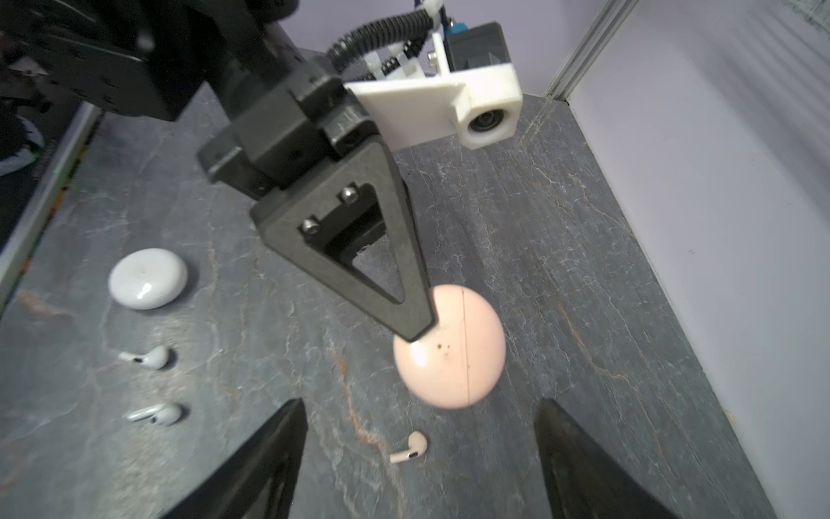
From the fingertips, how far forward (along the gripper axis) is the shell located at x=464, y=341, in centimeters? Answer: Around 3.3 centimeters
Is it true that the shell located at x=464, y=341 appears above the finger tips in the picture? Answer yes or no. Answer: Yes
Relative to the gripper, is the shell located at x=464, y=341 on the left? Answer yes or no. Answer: No
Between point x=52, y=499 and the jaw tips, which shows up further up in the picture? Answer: The jaw tips
